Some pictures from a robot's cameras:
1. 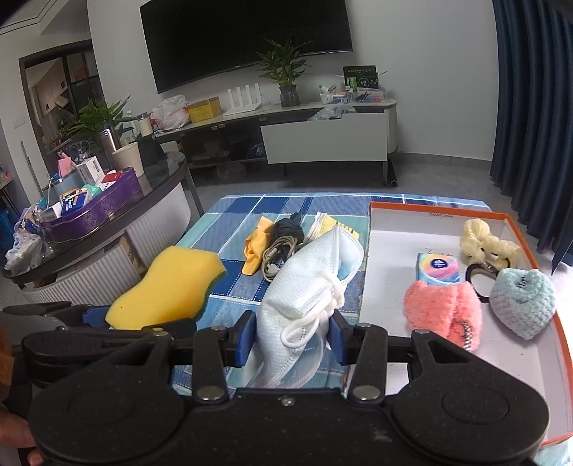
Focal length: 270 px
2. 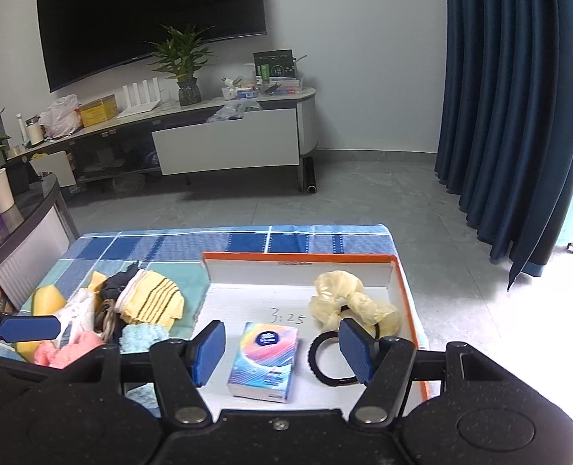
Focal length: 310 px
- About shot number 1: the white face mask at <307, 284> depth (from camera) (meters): 0.123
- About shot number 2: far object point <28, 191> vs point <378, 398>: point <28, 191>
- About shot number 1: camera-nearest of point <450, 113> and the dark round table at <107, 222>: dark round table at <107, 222>
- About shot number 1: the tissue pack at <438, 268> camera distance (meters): 0.281
